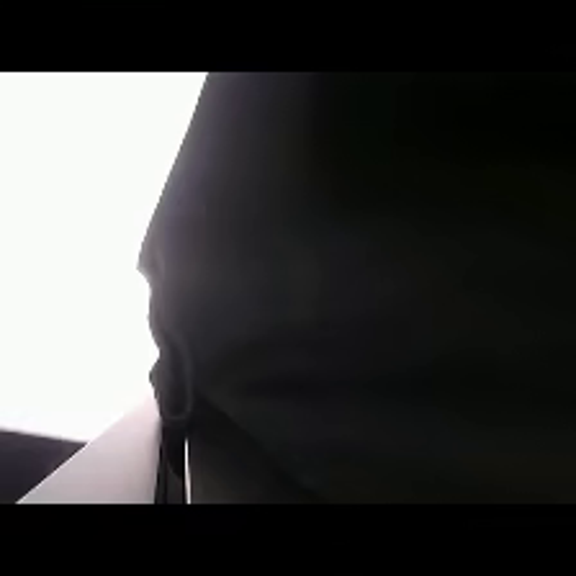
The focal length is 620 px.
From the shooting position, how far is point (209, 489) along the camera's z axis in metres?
0.105

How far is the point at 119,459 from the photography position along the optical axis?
4.47 inches

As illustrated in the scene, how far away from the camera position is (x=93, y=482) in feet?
0.342

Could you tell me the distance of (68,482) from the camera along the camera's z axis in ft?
0.341
